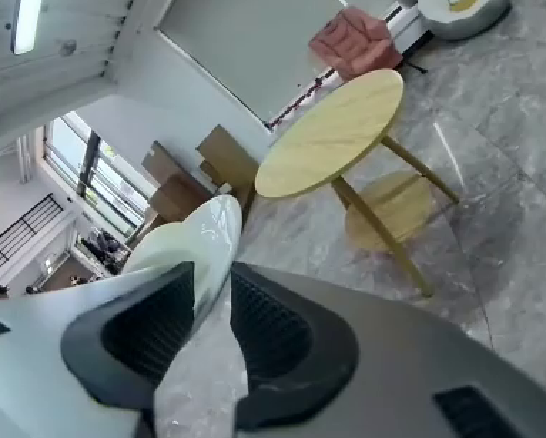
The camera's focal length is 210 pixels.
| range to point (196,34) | 1.80 metres |
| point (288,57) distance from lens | 1.94 metres |
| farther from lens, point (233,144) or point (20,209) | point (20,209) |
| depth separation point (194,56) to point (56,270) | 3.48 metres |
